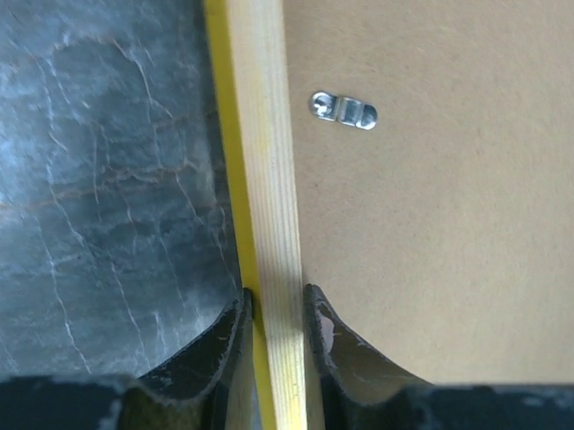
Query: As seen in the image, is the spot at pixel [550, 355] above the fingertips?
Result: no
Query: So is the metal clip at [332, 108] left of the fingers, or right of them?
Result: right
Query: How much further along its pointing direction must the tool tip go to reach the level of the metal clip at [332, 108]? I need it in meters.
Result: 0.041
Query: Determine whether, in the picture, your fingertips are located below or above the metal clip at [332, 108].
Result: below
